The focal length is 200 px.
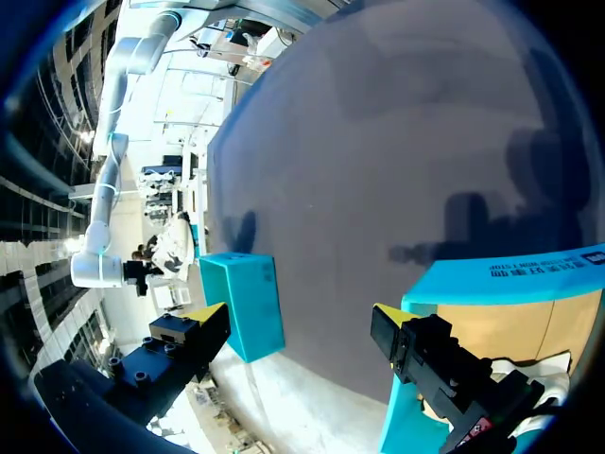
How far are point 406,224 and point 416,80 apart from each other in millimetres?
243

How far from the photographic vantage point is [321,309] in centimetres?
42.4

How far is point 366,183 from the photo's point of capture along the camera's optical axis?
32.0 centimetres

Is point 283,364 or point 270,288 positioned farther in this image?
point 283,364

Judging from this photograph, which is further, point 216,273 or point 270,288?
point 216,273

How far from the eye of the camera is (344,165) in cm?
34.9

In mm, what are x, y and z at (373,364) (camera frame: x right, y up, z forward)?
(147, -268, 319)

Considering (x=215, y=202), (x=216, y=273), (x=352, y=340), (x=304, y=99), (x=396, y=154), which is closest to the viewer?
(x=396, y=154)

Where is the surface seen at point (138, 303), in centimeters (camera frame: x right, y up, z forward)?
(-545.8, -240.2, 474.0)

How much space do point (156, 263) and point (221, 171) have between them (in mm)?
524

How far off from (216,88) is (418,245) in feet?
12.966

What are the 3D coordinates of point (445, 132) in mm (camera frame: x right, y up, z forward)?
(206, 141, 203)

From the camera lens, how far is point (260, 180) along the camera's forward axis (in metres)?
0.578

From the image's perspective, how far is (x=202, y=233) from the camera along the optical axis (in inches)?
57.99

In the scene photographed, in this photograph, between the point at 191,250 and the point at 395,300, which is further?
the point at 191,250

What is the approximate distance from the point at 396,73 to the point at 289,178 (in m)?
0.339

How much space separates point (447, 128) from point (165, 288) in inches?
283.64

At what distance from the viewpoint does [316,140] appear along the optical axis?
0.396 meters

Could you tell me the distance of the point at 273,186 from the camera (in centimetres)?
52.6

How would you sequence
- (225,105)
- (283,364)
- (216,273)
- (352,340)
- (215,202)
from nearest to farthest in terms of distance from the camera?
1. (352,340)
2. (216,273)
3. (215,202)
4. (283,364)
5. (225,105)

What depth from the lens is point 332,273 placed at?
0.394 m

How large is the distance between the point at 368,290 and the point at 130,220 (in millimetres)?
6998

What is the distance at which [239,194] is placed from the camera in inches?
27.48
